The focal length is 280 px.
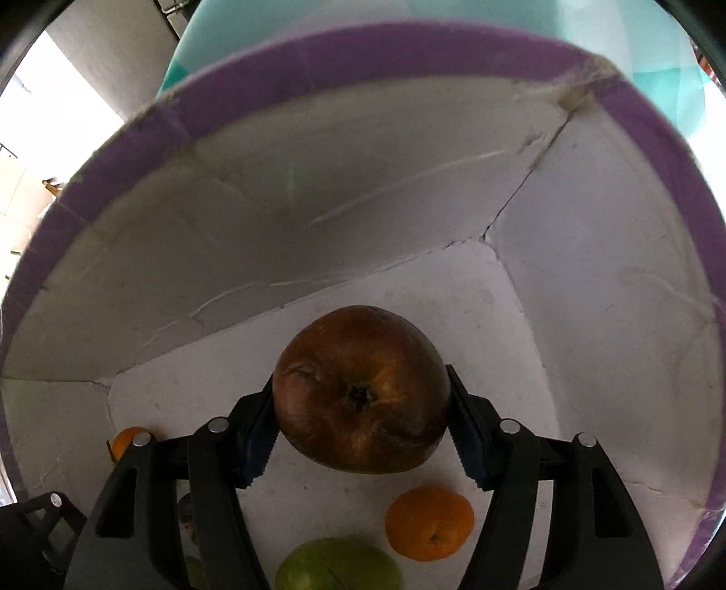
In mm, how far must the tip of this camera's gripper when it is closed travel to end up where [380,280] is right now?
49

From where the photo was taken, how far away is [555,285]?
0.365ft

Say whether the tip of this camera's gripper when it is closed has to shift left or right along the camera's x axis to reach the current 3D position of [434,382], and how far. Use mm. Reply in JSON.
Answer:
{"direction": "right", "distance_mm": 21}

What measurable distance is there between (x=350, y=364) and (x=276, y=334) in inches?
2.86

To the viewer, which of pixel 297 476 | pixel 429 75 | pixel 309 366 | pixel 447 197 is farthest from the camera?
pixel 297 476

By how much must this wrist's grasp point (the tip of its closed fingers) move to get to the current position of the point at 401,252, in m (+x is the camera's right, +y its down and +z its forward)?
(0.017, -0.060, 0.008)

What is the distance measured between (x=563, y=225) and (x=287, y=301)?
136mm

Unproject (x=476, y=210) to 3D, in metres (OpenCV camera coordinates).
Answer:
(0.052, -0.042, 0.119)

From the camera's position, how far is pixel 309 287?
0.140 m

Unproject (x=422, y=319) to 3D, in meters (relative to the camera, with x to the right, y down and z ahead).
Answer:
(0.028, 0.009, 0.137)

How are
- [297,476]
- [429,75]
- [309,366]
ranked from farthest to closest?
[297,476] > [309,366] > [429,75]

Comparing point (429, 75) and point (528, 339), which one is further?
point (528, 339)

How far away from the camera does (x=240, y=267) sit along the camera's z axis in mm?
109

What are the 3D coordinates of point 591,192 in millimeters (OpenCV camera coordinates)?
(79, -38, 69)

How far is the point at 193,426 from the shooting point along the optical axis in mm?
134

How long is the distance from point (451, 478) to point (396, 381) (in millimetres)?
87

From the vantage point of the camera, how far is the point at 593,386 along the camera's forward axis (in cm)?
9.8

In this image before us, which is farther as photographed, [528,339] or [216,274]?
[528,339]

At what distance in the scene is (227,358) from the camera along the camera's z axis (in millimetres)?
141

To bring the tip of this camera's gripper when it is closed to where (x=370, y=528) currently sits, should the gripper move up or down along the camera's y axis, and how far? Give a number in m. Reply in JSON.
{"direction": "down", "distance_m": 0.088}

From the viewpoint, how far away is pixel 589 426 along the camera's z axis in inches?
4.00

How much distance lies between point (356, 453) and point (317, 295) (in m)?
0.087

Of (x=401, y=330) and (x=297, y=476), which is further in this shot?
(x=297, y=476)

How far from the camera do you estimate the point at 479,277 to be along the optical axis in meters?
0.138

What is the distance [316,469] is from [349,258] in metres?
0.109

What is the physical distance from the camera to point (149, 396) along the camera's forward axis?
141mm

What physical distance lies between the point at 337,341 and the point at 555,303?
0.107 meters
